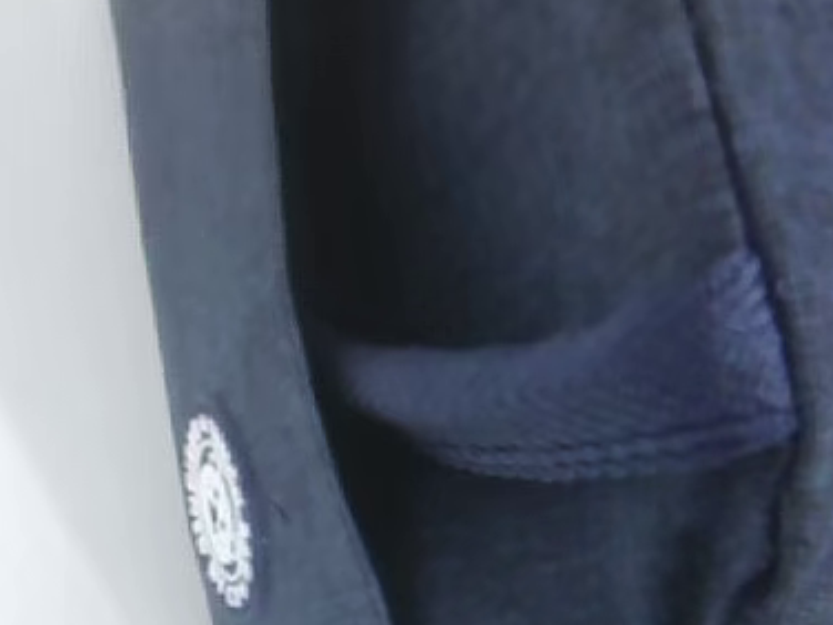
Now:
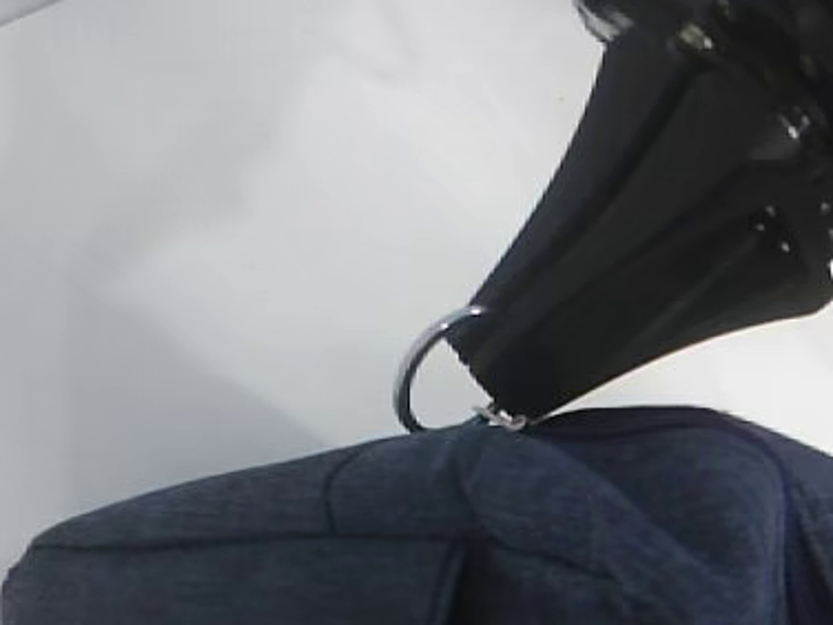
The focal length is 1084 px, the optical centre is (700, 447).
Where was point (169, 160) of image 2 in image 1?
out of view
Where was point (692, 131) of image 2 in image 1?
out of view
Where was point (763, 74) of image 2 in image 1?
out of view
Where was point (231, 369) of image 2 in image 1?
out of view
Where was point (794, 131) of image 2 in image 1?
out of view
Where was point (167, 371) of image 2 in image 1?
out of view
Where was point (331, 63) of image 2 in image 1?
out of view
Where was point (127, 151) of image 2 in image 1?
out of view
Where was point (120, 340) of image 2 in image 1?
out of view
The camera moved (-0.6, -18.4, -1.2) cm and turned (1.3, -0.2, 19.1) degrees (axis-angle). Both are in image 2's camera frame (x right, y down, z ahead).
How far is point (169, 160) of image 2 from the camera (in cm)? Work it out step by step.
In image 1: out of view, so can't triangulate
Depth ≈ 37.9 cm
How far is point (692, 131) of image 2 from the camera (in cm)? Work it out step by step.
In image 1: out of view, so can't triangulate
Depth ≈ 20.6 cm
